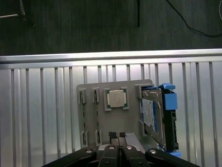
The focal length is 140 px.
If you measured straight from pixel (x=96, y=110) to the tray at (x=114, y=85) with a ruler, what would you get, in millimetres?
Approx. 81 millimetres.
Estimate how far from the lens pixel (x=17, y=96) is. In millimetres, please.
Approx. 371 millimetres.
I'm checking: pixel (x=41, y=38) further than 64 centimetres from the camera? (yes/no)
Yes.
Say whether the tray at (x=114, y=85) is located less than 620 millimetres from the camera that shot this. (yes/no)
Yes.
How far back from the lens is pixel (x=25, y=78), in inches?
Approx. 14.7 inches.
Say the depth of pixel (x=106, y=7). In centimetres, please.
Approx. 125.9 centimetres.
